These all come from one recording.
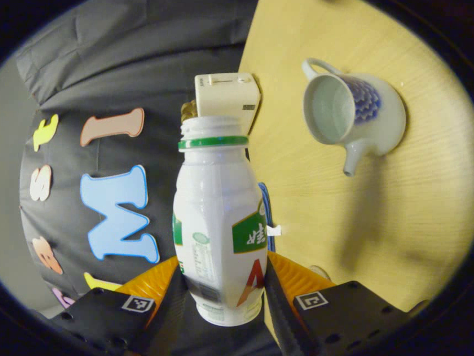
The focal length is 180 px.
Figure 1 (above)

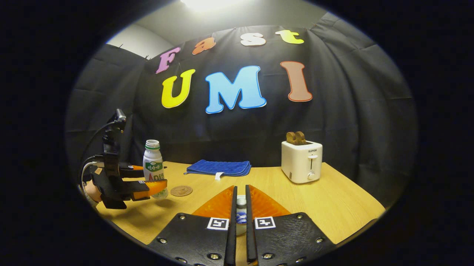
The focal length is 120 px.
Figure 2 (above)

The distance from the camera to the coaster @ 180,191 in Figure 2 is 0.371 m.
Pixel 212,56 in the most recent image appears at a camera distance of 0.707 m.
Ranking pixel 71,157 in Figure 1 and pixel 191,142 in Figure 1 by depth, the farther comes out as pixel 71,157 in Figure 1.
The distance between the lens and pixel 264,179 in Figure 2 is 0.481 m.
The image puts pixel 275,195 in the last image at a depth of 0.332 m.
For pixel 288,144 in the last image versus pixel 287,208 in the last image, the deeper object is pixel 288,144 in the last image.
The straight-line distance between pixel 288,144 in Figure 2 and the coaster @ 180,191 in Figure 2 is 0.491 m.
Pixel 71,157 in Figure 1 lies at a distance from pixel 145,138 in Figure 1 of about 0.413 m.
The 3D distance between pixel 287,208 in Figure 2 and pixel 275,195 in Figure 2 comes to 0.086 m.
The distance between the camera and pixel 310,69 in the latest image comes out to 0.548 m.
